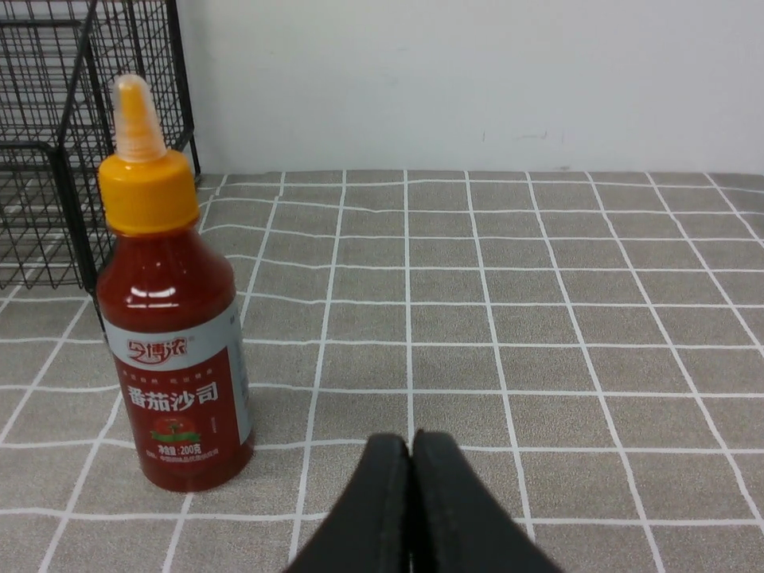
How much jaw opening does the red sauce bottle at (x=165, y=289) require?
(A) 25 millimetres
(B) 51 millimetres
(B)
